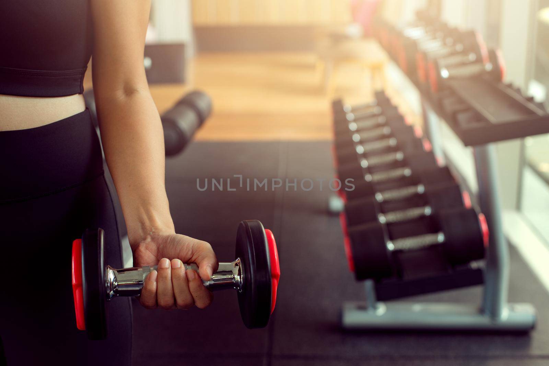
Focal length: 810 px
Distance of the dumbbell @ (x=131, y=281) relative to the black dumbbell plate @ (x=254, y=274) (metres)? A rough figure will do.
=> 0.17 meters
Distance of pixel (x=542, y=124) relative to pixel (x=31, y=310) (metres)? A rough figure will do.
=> 1.02 meters
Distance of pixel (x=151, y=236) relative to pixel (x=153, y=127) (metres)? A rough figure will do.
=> 0.18 meters
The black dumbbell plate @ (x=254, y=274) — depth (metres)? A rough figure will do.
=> 1.06 meters
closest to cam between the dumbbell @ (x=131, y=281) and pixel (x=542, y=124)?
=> the dumbbell @ (x=131, y=281)
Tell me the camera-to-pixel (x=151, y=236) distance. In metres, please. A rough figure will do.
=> 1.17 meters
